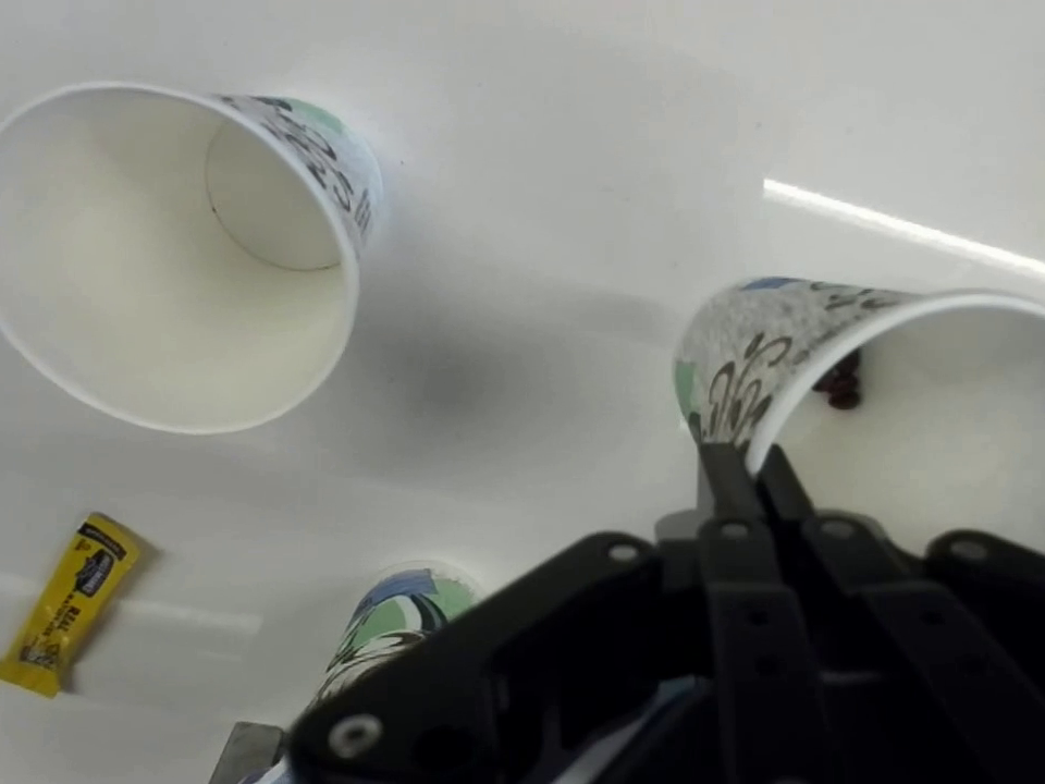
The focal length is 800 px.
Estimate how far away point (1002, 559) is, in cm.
11.8
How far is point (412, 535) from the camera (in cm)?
36.6
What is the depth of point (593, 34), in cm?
27.7
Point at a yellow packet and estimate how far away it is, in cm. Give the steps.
Location: (100, 556)
Edge pixels: (44, 592), (92, 621)
Apparent size = sqrt((92 - 44)^2 + (621 - 592)^2) = 56 px
Physical size ≈ 2.5 cm
Distance = focal length * physical size / apparent size = 800 * 2.5 / 56 = 35.7 cm
